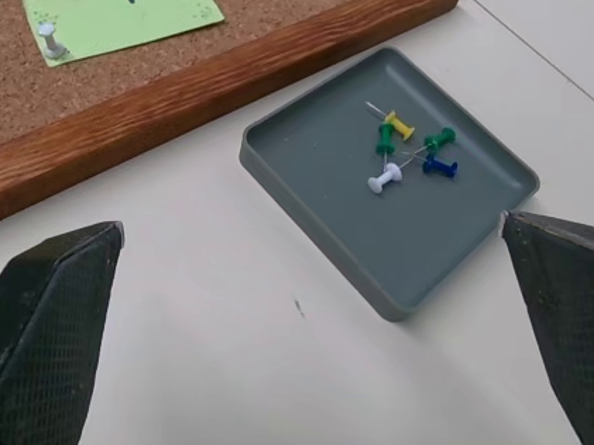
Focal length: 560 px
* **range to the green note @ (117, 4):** 21.9 cm
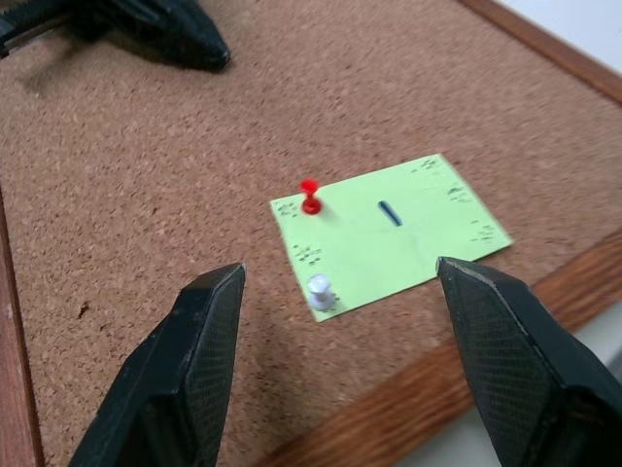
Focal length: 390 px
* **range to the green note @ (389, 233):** 13.9 cm
